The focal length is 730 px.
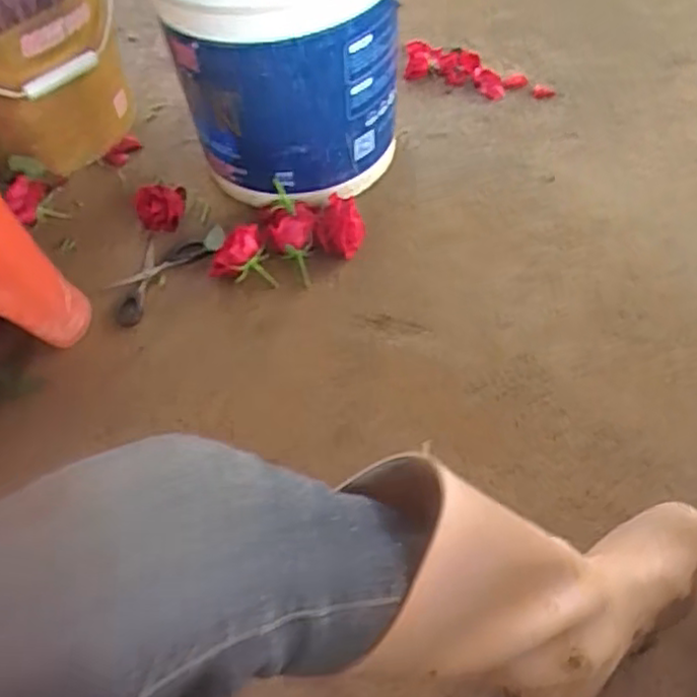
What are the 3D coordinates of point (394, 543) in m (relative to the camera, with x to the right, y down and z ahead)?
(0.025, 0.106, 0.400)

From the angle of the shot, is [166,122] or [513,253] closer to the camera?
[513,253]

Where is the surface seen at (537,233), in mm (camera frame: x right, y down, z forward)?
(236, -144, 909)

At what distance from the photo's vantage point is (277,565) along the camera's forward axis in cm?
33.3

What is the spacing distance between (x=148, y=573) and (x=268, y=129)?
0.640 metres

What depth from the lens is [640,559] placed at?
596mm

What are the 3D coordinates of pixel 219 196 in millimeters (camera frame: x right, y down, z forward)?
(-173, -204, 972)

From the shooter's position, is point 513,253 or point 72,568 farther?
point 513,253

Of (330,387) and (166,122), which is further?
(166,122)

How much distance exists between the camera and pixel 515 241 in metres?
0.905

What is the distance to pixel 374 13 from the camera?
31.99 inches

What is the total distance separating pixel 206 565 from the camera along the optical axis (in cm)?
30.4

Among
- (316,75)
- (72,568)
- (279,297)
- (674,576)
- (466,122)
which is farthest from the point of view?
(466,122)

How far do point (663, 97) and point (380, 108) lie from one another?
1.581 feet

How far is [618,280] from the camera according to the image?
2.875 feet

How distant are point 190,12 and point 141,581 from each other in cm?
64.0

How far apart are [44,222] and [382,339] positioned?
48.6 cm

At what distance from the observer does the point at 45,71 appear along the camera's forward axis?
866 millimetres

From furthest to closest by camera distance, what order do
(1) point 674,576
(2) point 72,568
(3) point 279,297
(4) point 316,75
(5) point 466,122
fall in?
(5) point 466,122
(3) point 279,297
(4) point 316,75
(1) point 674,576
(2) point 72,568

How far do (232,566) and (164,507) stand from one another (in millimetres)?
40

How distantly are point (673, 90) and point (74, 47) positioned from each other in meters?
0.865

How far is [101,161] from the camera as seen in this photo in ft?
3.377

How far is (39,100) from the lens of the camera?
88.5cm
